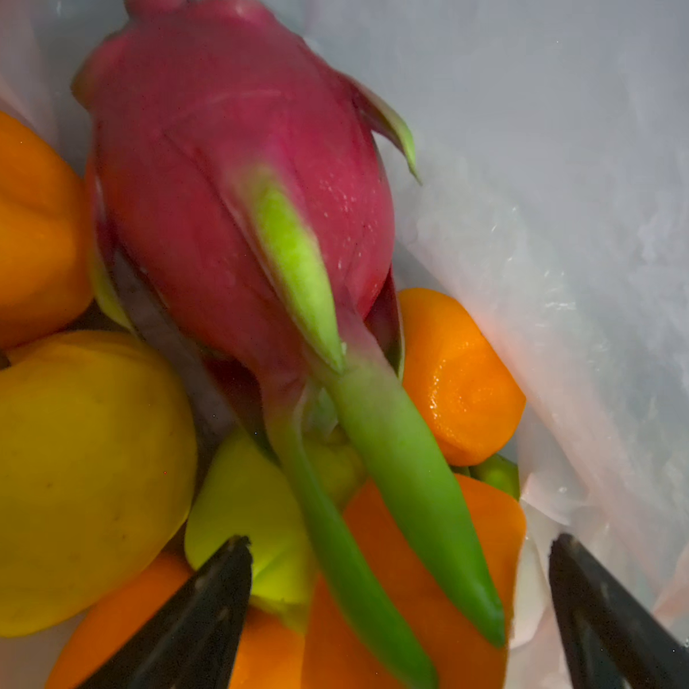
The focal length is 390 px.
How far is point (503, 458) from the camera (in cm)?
17.0
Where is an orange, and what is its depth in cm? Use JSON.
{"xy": [467, 395], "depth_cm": 14.1}
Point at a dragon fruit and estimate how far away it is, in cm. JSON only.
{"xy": [237, 175], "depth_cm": 8.5}
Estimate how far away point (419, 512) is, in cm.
8.7
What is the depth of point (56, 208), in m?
0.11
